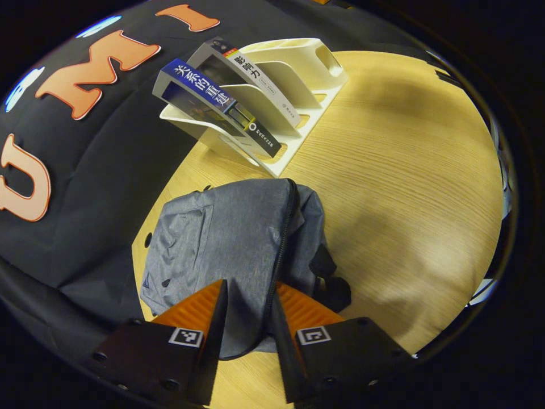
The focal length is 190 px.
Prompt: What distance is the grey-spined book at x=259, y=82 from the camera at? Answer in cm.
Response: Somewhere near 22.6 cm.

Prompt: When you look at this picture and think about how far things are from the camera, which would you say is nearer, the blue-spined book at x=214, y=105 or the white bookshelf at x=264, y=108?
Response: The blue-spined book is closer to the camera.

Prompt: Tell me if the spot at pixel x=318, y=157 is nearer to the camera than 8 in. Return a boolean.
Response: false

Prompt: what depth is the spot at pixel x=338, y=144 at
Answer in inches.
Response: Roughly 9.8 in from the viewpoint.

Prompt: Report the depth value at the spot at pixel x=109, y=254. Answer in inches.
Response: That's 19.9 in.

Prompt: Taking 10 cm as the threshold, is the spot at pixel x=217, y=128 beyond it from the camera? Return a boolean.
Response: true

